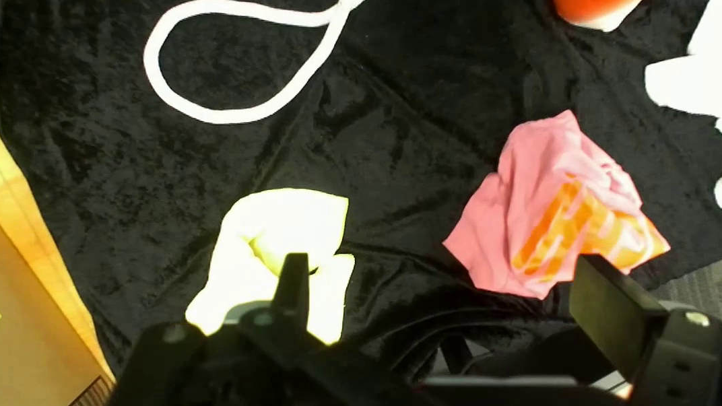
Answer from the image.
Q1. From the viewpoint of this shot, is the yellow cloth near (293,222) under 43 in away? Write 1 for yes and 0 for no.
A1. 1

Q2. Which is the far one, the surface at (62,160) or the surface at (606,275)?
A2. The surface at (62,160).

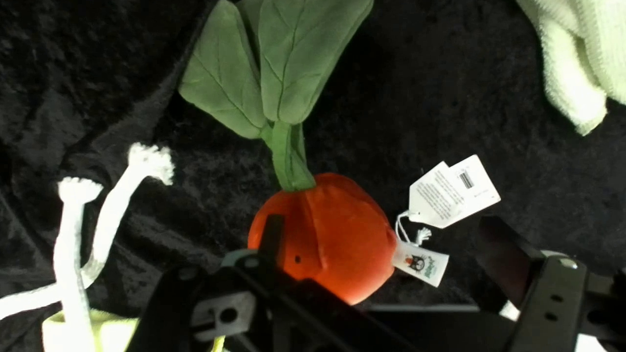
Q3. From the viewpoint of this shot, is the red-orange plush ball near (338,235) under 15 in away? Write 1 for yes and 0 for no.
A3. 1

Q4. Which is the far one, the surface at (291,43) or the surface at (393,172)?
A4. The surface at (393,172).

